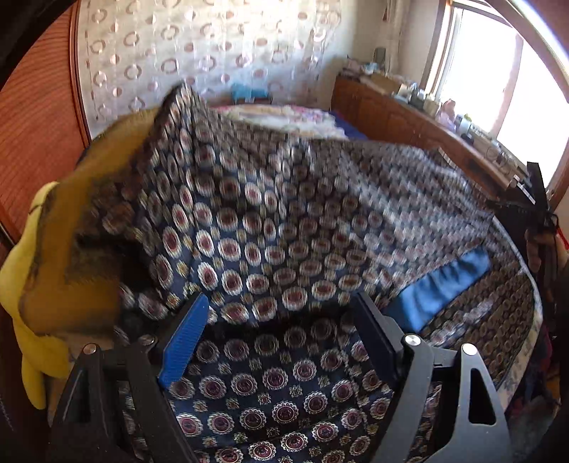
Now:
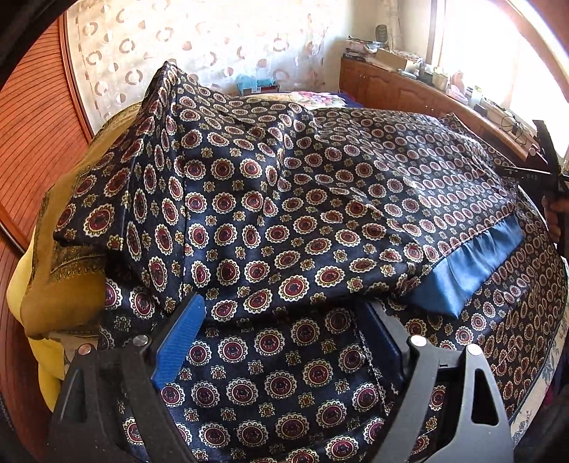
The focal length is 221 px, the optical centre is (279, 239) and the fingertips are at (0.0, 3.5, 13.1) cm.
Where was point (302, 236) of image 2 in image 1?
[296, 259]
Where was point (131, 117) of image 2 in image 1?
[142, 127]
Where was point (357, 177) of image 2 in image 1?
[343, 209]
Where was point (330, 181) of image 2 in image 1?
[320, 212]
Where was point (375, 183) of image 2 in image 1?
[358, 215]
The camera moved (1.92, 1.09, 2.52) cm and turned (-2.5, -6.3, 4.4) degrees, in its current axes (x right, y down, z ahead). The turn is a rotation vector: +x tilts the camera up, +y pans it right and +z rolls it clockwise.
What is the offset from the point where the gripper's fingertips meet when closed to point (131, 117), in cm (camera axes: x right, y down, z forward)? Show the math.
Match in image 1: (142, 127)
Lens distortion: too large to triangulate
Depth by eye: about 16.5 cm
Right of the camera: about -15.5 cm
Down from the camera: about -12.8 cm
From the fingertips = (right, down, depth) - fingertips = (-15.5, -12.8, 16.5) - (0.0, 3.5, 13.1) = (-15.5, -16.3, 3.4) cm
Between the fingers? no
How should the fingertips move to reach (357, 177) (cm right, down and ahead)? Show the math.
Match in image 1: (343, 209)
Lens distortion: too large to triangulate
Depth by eye: about 17.1 cm
Right of the camera: about 6.5 cm
Down from the camera: about -5.2 cm
From the fingertips = (right, down, depth) - fingertips = (6.5, -5.2, 17.1) - (0.0, 3.5, 13.1) = (6.5, -8.7, 4.0) cm
Between the fingers? no
